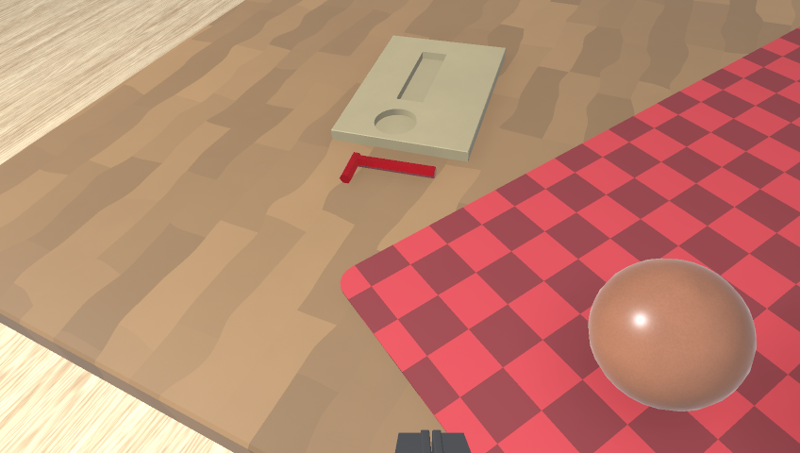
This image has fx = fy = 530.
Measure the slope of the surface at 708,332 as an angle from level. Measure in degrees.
around 35 degrees
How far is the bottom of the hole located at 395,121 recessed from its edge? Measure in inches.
around 0.2in
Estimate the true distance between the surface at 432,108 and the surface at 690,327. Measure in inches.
around 10.1in
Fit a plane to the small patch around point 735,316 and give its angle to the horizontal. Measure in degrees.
around 35 degrees
